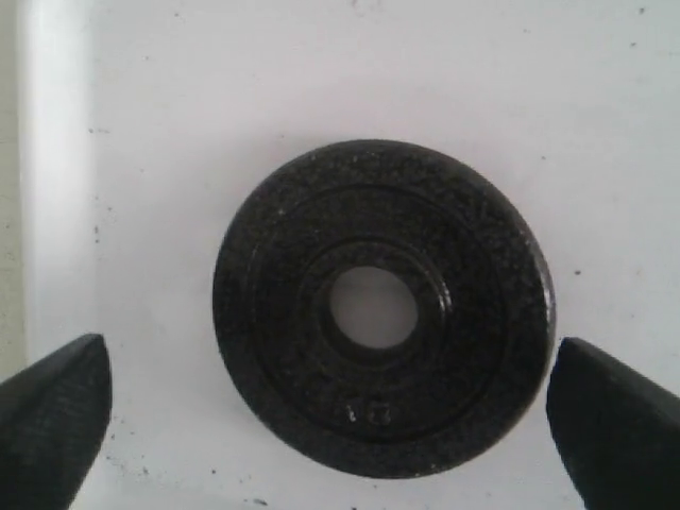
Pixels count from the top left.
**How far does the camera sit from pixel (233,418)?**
About 0.164 m.

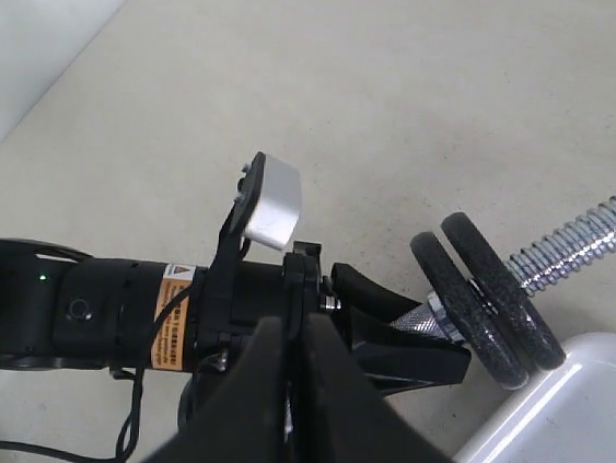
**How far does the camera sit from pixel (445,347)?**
About 0.244 m.

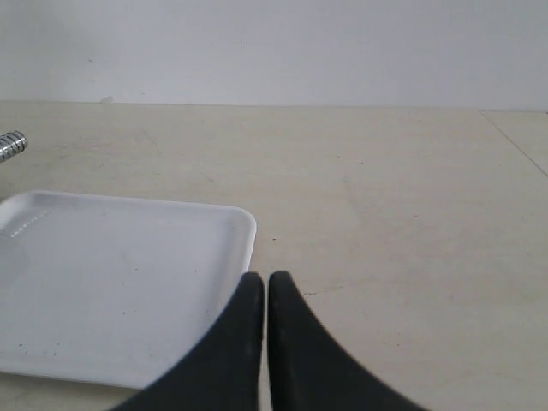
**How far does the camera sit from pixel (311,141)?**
About 0.573 m.

